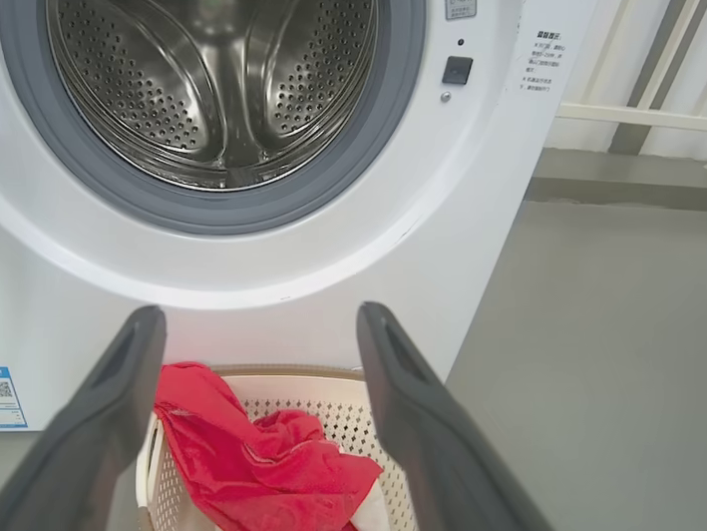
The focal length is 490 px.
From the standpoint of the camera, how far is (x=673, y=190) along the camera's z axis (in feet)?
4.84

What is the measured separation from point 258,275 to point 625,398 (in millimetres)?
608

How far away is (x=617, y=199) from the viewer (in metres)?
1.44

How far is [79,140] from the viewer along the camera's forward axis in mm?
363

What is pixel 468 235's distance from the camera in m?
0.49

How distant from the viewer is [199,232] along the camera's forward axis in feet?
1.45

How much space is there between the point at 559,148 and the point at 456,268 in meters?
1.22

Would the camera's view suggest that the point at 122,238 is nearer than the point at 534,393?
Yes

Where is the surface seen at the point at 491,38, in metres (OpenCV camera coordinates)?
(0.108, -0.180, 0.403)

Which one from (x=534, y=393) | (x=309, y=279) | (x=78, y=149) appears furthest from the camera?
(x=534, y=393)

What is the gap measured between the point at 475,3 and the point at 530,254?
80.4 cm

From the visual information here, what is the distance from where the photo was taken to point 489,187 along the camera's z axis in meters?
0.47

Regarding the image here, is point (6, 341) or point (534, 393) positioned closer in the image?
point (6, 341)

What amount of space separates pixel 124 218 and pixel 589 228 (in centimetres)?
113.4

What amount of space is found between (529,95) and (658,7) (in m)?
1.24

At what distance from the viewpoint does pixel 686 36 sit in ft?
4.65

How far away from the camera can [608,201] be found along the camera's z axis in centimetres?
141.4

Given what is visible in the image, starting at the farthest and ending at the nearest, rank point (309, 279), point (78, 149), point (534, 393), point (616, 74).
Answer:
point (616, 74) > point (534, 393) > point (309, 279) > point (78, 149)

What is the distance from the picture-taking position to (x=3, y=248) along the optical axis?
1.243 feet

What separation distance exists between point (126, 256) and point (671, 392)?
819 millimetres

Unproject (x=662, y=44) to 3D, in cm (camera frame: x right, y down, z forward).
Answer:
(81.4, -58.9, 141.1)

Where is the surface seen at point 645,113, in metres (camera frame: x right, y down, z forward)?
(0.804, -0.426, 1.490)

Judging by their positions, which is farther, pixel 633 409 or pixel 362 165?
pixel 633 409
